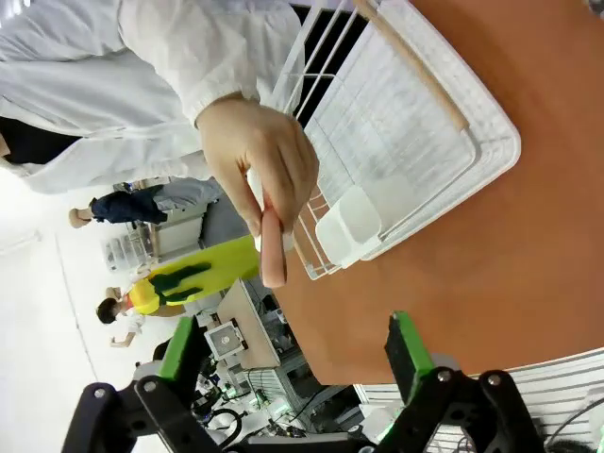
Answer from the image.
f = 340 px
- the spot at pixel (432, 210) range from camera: 51.5 cm
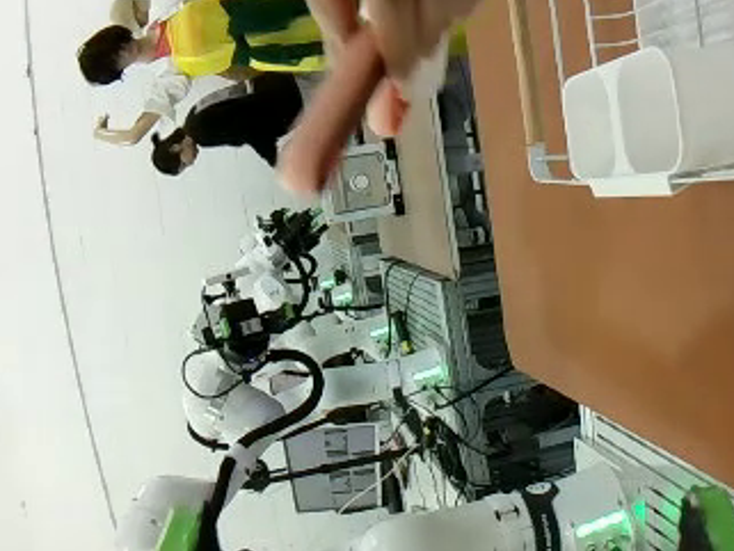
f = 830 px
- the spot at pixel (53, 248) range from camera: 508.6 cm
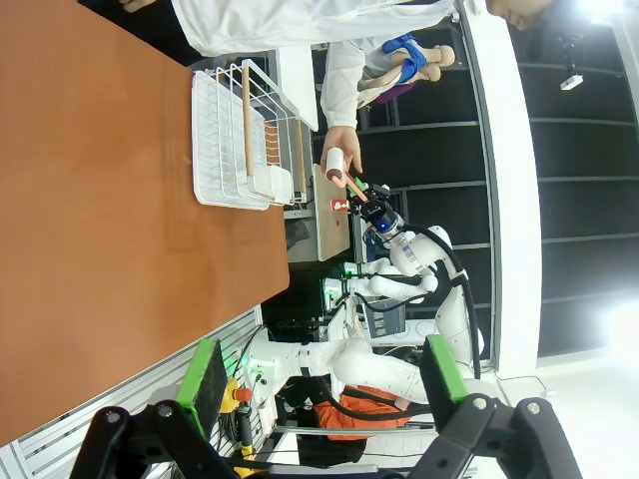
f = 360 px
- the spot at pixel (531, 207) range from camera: 366.6 cm
